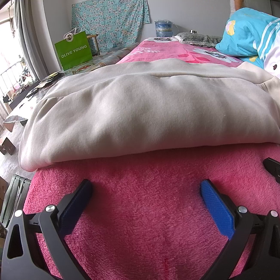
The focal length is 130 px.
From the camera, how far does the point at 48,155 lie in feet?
0.443

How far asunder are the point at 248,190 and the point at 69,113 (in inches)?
9.74

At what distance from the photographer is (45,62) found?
315.6cm

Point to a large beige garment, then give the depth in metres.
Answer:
(144, 112), 0.130 metres

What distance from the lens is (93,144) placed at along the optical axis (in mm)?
130

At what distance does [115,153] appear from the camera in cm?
13.8

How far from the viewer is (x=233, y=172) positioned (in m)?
0.133

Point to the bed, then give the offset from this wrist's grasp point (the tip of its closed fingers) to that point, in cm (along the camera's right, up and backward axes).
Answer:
(144,215), offset (0.1, -3.4, 1.8)

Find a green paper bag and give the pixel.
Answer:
[73,52]

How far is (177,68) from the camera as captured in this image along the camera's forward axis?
0.242m

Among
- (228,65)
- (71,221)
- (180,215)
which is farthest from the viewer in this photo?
(228,65)

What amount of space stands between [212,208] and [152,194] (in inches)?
2.38

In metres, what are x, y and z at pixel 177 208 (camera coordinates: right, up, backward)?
(0.036, -0.065, -0.113)

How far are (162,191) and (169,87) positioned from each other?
11.6 cm

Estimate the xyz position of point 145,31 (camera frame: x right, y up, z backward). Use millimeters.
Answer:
(147, 3211, -3021)

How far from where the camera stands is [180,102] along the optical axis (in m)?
0.131

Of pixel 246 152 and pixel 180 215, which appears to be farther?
pixel 246 152

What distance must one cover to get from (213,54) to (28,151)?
102.1 centimetres

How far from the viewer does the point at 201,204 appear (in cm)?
11.2

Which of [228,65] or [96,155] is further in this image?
[228,65]
